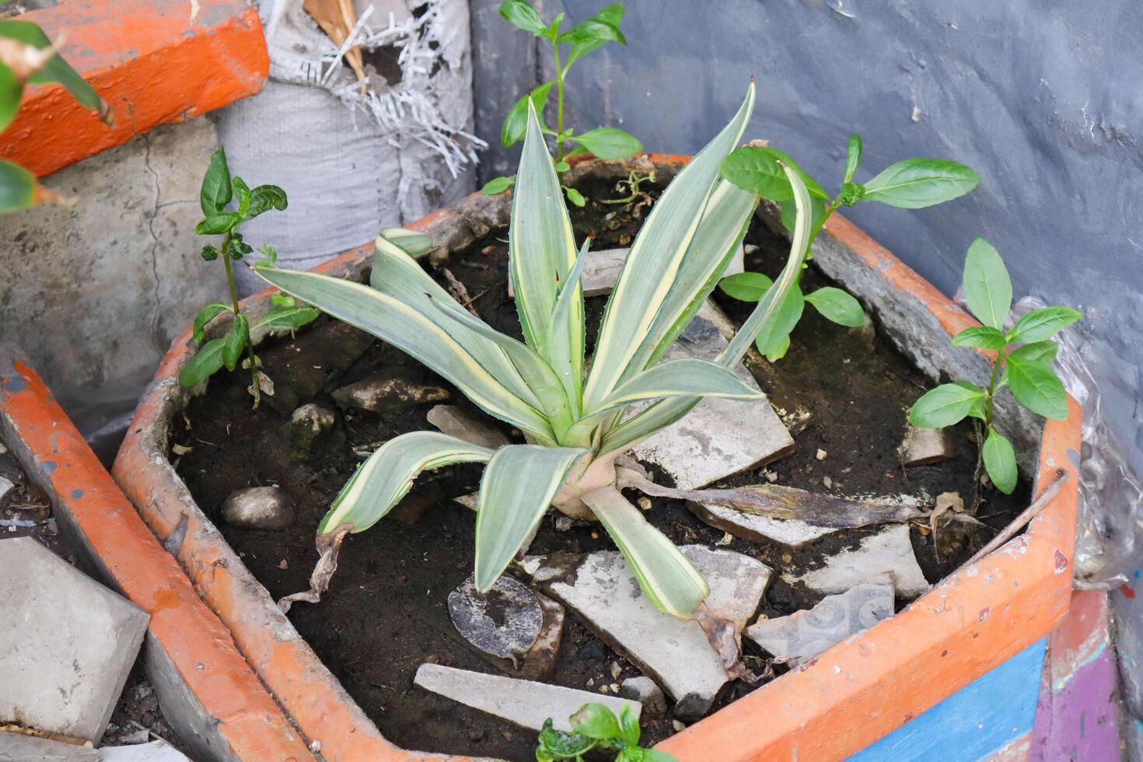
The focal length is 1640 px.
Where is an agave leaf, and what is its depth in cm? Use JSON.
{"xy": [657, 260], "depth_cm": 108.5}
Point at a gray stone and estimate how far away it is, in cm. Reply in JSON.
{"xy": [654, 627], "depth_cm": 105.1}
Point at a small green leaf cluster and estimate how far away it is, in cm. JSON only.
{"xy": [880, 190], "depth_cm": 111.6}
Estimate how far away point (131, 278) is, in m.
1.405
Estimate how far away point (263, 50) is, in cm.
134.7
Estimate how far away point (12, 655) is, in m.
1.035
